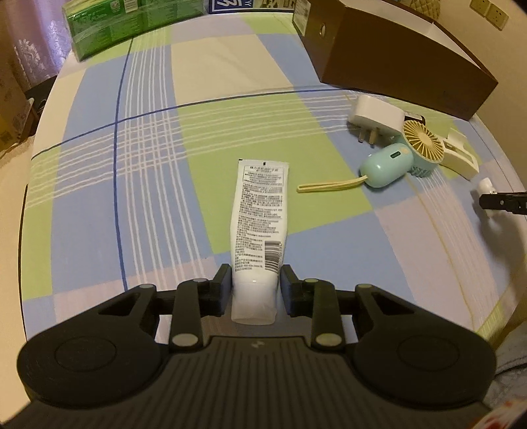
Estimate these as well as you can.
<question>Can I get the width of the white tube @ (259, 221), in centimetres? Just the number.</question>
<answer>3.7</answer>
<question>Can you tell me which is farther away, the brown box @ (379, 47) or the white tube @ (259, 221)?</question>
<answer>brown box</answer>
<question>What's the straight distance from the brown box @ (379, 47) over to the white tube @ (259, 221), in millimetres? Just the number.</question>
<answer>268</answer>
